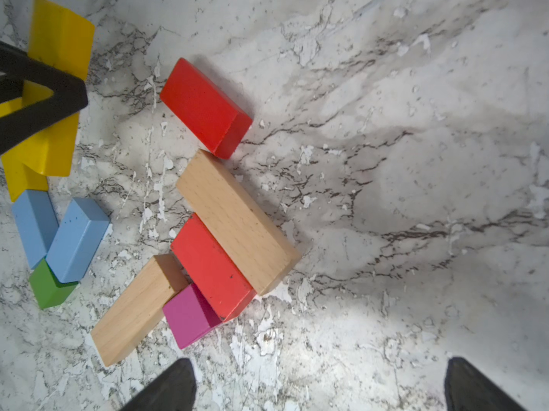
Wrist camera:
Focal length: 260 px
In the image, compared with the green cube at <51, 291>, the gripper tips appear lower.
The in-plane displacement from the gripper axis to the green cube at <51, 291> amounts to 0.22m left and 0.05m down.
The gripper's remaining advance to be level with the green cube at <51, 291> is 0.11m.
